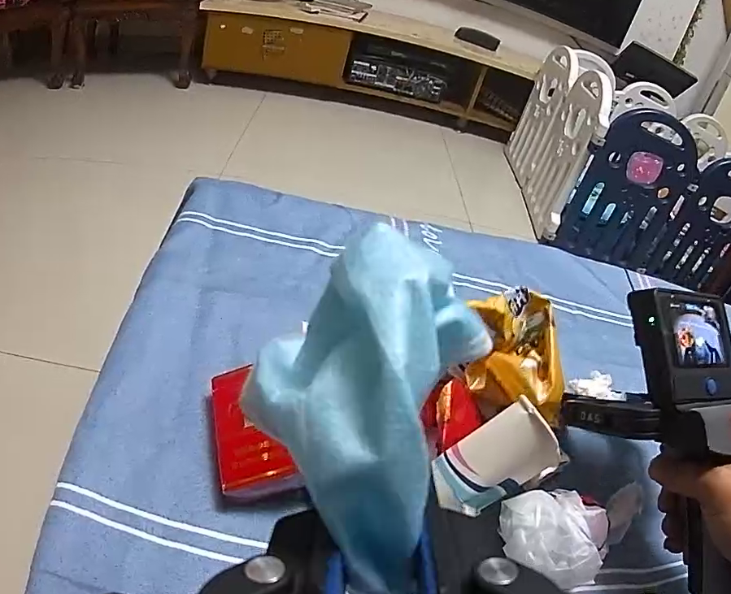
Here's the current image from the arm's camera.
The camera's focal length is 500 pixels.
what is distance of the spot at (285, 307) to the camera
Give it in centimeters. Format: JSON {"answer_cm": 42.8}
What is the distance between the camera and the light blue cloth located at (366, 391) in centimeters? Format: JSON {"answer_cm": 8.1}
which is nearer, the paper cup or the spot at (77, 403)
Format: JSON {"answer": "paper cup"}
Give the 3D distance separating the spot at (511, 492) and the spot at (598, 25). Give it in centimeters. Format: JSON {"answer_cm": 268.2}
